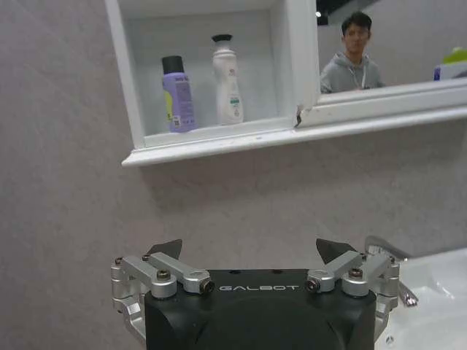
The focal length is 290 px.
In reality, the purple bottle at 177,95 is 1.6 inches wide.
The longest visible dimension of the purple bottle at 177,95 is 4.8 inches.
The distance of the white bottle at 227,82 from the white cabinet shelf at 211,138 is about 3.9 inches.
